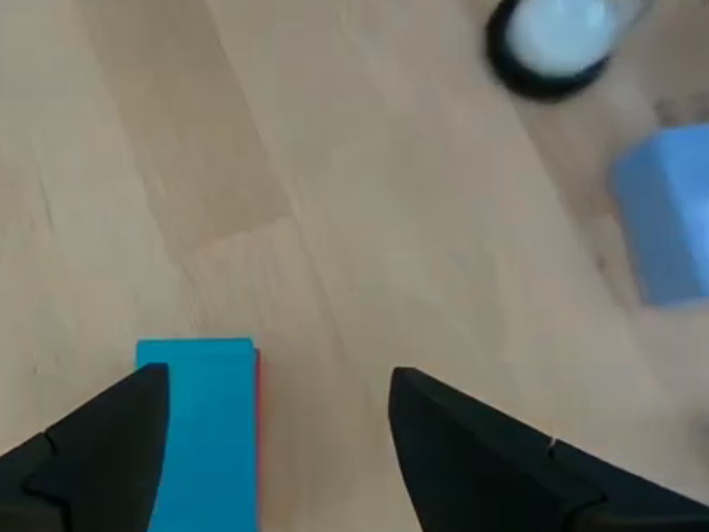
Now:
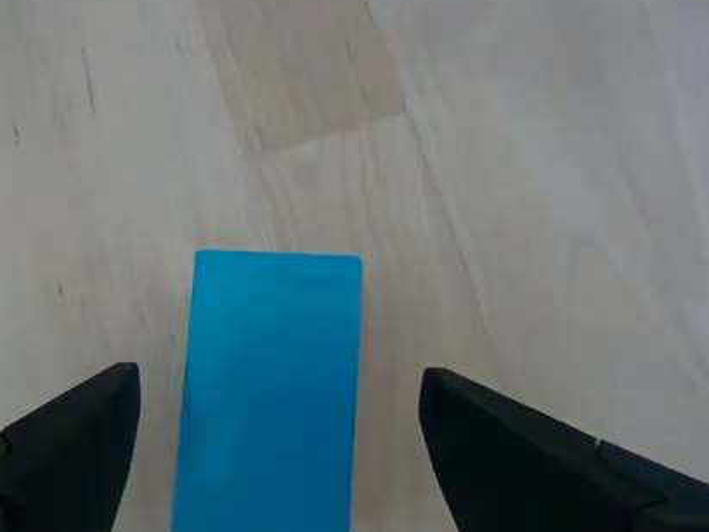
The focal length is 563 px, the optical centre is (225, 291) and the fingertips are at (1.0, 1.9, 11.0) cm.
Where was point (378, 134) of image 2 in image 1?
[272, 235]
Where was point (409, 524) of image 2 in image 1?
[311, 524]
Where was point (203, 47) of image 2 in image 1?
[135, 172]
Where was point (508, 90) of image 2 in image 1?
[365, 198]
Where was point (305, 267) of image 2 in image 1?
[216, 349]
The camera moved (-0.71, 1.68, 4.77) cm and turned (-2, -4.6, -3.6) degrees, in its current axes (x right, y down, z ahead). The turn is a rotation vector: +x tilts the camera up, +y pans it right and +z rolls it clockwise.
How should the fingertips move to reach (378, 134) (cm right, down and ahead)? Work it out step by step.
Same point in image 1: (272, 235)
Lens distortion: small
Without the rotation = (272, 235) rotated by (2, 4.6, 3.6) degrees = (322, 219)
Parallax in y = 219 - 134 = 85 px
Pixels from centre = 219 - 291 = -72 px
Depth = (focal length × move down - pixels from centre × move ahead) / parallax = (563 × 1.68 - (-72) × 4.77) / 85 = (945.84 - (-343.44)) / 85 = 1289.28 / 85 = 15.2 cm
Right of the camera = (x - centre x) × depth / focal length = (378 - 225) × 15.2 / 563 = 4.1 cm
Down from the camera = (y - centre y) × depth / focal length = (134 - 291) × 15.2 / 563 = -4.2 cm
From the fingertips = (right, down, depth) - fingertips = (4.1, -4.2, 15.2) - (1.0, 1.9, 11.0) = (3.1, -6.1, 4.2) cm
Would closing now pinch that exact spot? no
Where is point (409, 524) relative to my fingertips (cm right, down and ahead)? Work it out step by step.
Same point in image 1: (311, 524)
Lens distortion: small
Without the rotation = (311, 524) rotated by (2, 4.6, 3.6) degrees = (342, 511)
Parallax in x = 342 - 409 = -67 px
Pixels from centre = 342 - 225 = 117 px
Depth = (focal length × move right - pixels from centre × move ahead) / parallax = (563 × (-0.71) - 117 × 4.77) / (-67) = (-399.73 - 558.09) / (-67) = -957.82 / (-67) = 14.3 cm
Right of the camera = (x - centre x) × depth / focal length = (409 - 225) × 14.3 / 563 = 4.7 cm
Down from the camera = (y - centre y) × depth / focal length = (524 - 291) × 14.3 / 563 = 5.9 cm
From the fingertips = (right, down, depth) - fingertips = (4.7, 5.9, 14.3) - (1.0, 1.9, 11.0) = (3.7, 4.0, 3.3) cm
Would closing now pinch that exact spot? no
